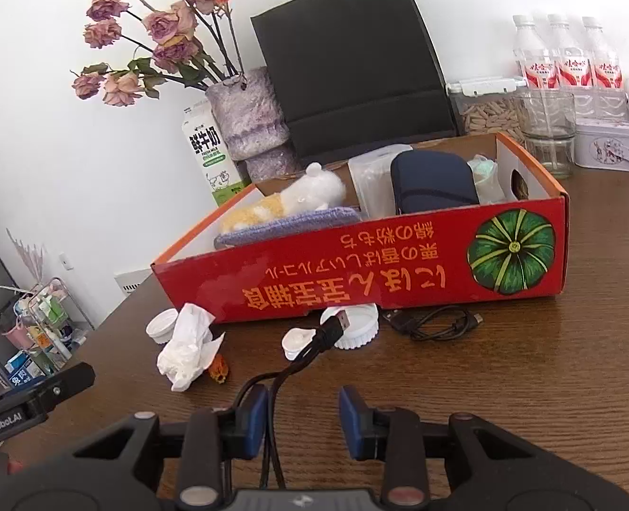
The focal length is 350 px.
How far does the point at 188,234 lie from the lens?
0.350m

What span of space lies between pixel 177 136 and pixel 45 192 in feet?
2.850

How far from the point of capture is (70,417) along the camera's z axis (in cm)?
26.9

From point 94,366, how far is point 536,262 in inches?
17.64

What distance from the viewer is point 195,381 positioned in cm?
25.8

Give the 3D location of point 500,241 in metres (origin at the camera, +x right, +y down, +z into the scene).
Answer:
(0.112, -0.012, 0.192)

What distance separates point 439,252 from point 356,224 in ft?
0.179

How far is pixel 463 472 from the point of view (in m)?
0.061

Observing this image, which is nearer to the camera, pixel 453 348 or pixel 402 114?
pixel 453 348

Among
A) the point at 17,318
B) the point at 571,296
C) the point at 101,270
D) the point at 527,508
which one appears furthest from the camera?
the point at 17,318

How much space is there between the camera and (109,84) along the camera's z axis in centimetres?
48.0

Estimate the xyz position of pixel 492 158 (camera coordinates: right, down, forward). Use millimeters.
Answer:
(206, -120, 366)

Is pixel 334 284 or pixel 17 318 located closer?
pixel 334 284

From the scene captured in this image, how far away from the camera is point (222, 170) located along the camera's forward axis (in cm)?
66.5

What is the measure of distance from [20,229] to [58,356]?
74.1 cm

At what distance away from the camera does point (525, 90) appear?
0.381 m

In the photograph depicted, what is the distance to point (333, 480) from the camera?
0.151m

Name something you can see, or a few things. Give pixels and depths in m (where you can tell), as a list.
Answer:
- black USB cable (304, 361)
- plush toy (299, 197): 0.350 m
- tin (607, 145)
- glass jar (545, 129)
- red cardboard box (365, 275): 0.234 m
- coiled black cable (436, 323)
